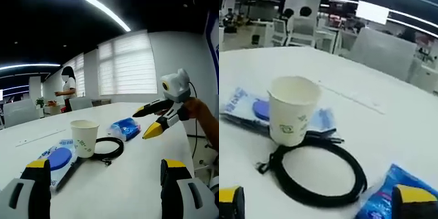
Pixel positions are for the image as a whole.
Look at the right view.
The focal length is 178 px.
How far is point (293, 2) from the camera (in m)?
4.191
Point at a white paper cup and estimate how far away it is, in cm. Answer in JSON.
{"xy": [293, 110], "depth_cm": 20.7}
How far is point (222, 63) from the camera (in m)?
0.588
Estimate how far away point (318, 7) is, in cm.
426.4
